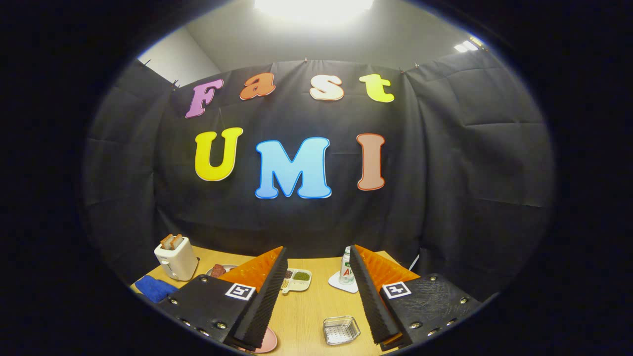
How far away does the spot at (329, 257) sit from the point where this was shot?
Approx. 69 centimeters

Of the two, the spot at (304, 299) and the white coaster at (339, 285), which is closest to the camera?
The spot at (304, 299)

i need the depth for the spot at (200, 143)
Approx. 57 centimeters

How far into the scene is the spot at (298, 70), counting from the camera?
Approx. 60 centimeters

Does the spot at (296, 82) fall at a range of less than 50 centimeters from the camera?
No

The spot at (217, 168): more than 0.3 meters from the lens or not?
Yes

